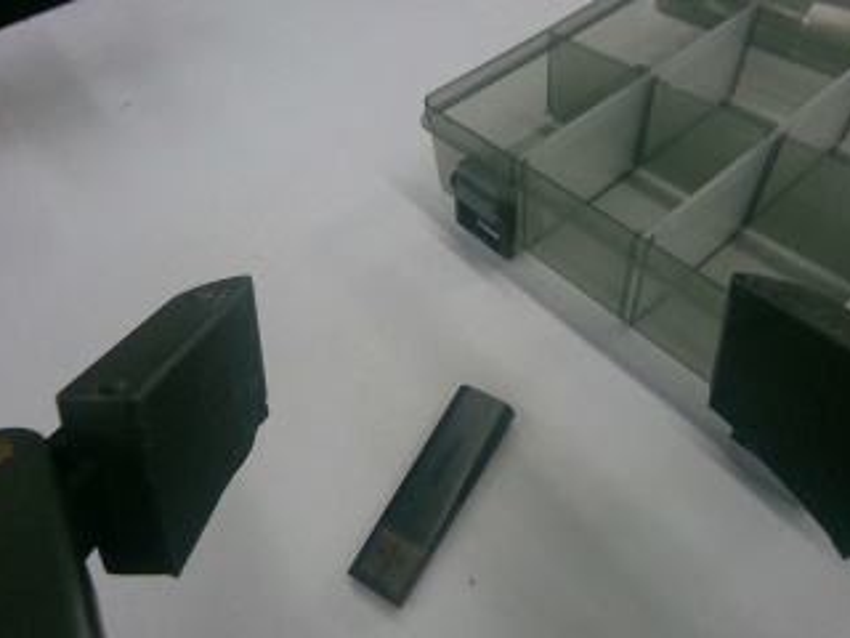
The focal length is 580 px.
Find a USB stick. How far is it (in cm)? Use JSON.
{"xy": [434, 490], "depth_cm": 15.3}
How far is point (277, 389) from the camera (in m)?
0.19
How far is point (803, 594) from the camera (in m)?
0.13
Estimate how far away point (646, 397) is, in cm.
17.0
